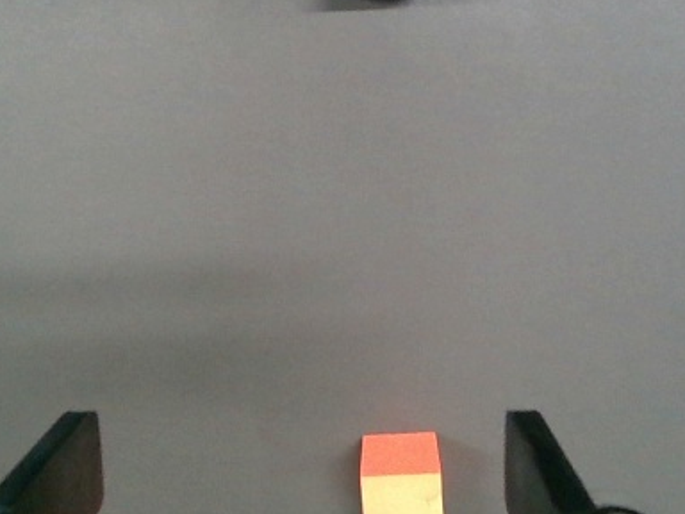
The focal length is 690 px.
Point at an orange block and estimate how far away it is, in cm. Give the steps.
Pixel: (404, 511)
Edge pixels: (363, 493), (441, 489)
Apparent size = sqrt((441 - 363)^2 + (493 - 489)^2) = 78 px
Actual size: about 5.8 cm
Distance = focal length * actual size / apparent size = 690 * 5.8 / 78 = 51.3 cm
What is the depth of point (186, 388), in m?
0.57
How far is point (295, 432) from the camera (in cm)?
57.1
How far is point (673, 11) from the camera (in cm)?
49.5
